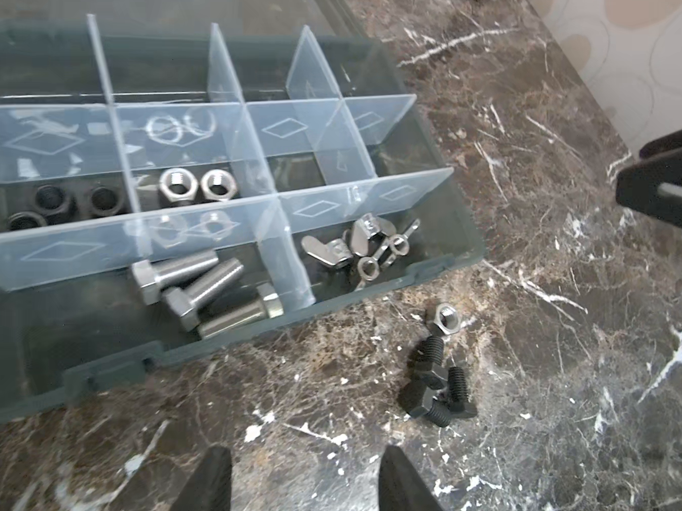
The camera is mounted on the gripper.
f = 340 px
**Toward which side of the frame must the silvery hex nut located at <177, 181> be moved to get to the grey organizer box located at <56, 331>? Say left or right.**
left

**Which vertical direction in the image leads the gripper away from the silvery hex nut?**
down

**As the frame is displayed, does the grey organizer box located at <56, 331> sit down or up from the silvery hex nut?**
down

